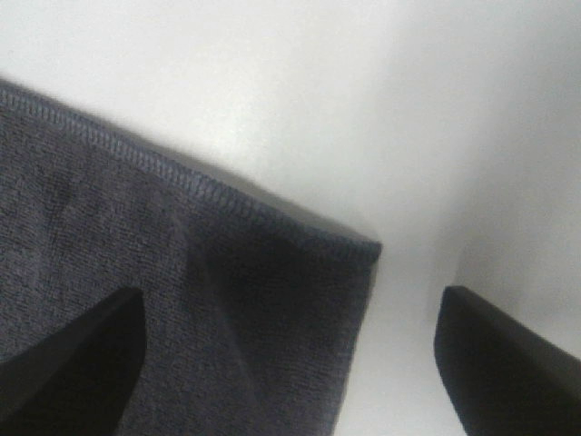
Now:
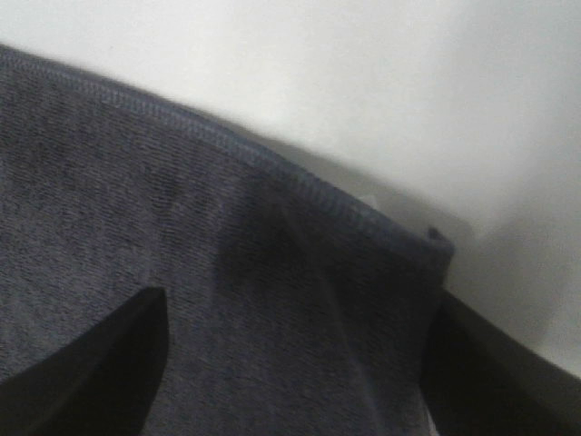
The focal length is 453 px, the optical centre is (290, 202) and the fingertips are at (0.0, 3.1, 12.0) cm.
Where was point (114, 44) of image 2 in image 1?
[14, 49]
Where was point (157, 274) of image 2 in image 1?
[46, 277]
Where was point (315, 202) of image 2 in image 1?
[209, 201]
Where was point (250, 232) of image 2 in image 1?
[139, 236]
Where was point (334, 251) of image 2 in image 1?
[224, 246]
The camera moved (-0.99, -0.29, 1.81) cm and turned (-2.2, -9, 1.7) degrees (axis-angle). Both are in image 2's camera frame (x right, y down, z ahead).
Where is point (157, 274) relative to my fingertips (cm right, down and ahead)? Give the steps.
In image 1: (46, 277)
Lens distortion: too large to triangulate
Depth ≈ 14.3 cm
Right of the camera = (x - centre x) · depth / focal length = (157 - 290) · 14.3 / 453 = -4.2 cm
Down from the camera = (y - centre y) · depth / focal length = (274 - 202) · 14.3 / 453 = 2.3 cm
From the fingertips = (right, down, depth) - fingertips = (-4.2, 2.3, 14.3) - (0.0, 3.1, 12.0) = (-4.2, -0.8, 2.3) cm
Between the fingers? no
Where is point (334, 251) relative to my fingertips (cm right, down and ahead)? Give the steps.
In image 1: (224, 246)
Lens distortion: small
With the camera's turn undone = (224, 246) rotated by (2.2, 9, -1.7) degrees = (297, 229)
Parallax in x = 297 - 334 = -37 px
Pixels from centre = 297 - 290 = 7 px
Depth = (focal length · move right - pixels from centre · move ahead) / parallax = (453 · (-0.99) - 7 · 1.81) / (-37) = (-448.47 - 12.67) / (-37) = -461.14 / (-37) = 12.5 cm
Right of the camera = (x - centre x) · depth / focal length = (334 - 290) · 12.5 / 453 = 1.2 cm
Down from the camera = (y - centre y) · depth / focal length = (251 - 202) · 12.5 / 453 = 1.4 cm
From the fingertips = (right, down, depth) - fingertips = (1.2, 1.4, 12.5) - (0.0, 3.1, 12.0) = (1.2, -1.7, 0.5) cm
Between the fingers? maybe
